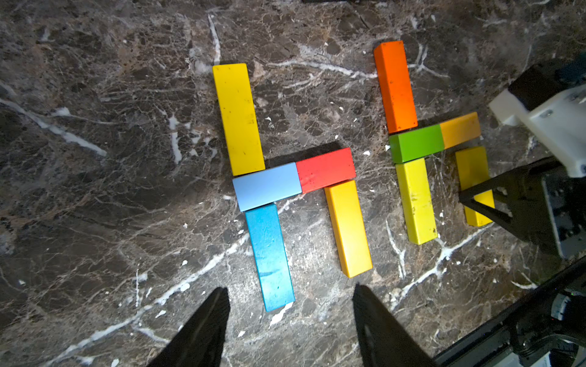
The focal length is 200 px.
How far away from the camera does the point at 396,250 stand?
0.243m

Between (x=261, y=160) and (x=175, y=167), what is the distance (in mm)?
76

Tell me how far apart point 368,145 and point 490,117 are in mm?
194

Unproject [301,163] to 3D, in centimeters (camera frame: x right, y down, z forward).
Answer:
(1.2, -1.3, 19.5)

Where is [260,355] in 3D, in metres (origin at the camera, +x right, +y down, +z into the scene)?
(-0.027, 0.164, 0.204)

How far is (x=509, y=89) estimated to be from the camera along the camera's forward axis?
0.628 ft

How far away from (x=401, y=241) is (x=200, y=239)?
0.730ft

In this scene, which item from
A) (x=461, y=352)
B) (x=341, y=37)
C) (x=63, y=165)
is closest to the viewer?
(x=63, y=165)

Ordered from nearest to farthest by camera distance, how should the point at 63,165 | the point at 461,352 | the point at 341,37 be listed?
the point at 63,165 < the point at 341,37 < the point at 461,352

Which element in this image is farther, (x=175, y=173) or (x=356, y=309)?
(x=175, y=173)

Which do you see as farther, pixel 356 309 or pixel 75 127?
pixel 75 127

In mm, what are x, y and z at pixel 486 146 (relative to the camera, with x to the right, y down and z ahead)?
(270, -40, 278)

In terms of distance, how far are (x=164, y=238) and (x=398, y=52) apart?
0.292m

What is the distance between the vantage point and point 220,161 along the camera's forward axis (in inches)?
7.55

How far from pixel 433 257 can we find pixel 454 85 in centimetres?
20.6

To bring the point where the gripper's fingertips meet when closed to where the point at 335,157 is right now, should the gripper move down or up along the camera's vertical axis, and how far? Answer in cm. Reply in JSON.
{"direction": "up", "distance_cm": 7.0}

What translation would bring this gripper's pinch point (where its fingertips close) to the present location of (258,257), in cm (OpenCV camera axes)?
(-2.7, 1.7, 9.2)

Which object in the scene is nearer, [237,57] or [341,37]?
[237,57]

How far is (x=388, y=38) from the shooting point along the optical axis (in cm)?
23.6

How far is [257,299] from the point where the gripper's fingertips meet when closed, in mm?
127

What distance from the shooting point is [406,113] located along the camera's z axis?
227 millimetres

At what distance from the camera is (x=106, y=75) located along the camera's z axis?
0.169m

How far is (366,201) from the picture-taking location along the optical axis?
0.762ft

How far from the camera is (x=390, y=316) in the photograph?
0.239 feet

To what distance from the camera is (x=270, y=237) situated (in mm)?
190

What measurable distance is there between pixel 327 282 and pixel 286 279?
0.054m

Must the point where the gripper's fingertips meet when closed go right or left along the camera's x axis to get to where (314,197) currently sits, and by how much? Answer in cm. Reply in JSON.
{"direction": "right", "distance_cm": 2.8}
